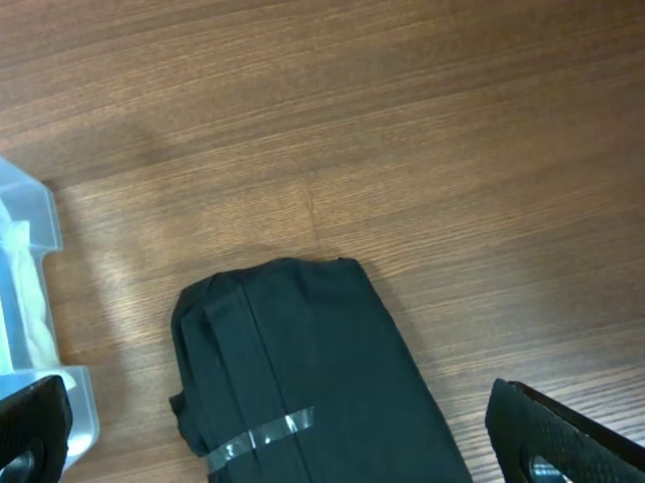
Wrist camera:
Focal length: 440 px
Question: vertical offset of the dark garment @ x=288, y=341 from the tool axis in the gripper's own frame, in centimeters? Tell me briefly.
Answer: It's 12.5 centimeters down.

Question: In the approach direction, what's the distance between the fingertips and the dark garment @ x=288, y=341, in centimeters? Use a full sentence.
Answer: Along the gripper's pointing direction, the dark garment @ x=288, y=341 lies ahead of the fingertips by 18.3 centimeters.

